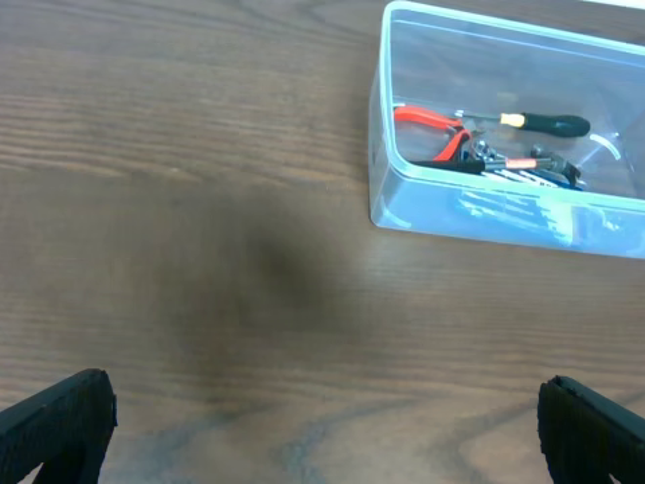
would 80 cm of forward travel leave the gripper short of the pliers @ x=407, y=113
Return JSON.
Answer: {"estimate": false}
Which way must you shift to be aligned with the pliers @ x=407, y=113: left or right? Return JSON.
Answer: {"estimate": "right"}
